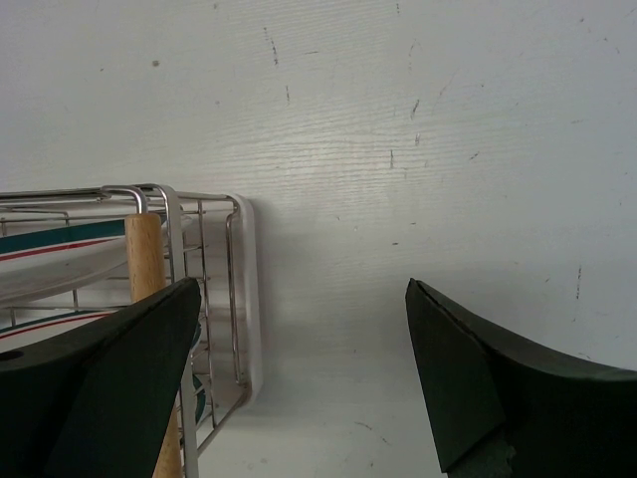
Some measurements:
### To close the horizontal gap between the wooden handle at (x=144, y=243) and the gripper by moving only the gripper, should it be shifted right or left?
left

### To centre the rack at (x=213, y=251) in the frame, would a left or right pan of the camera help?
left

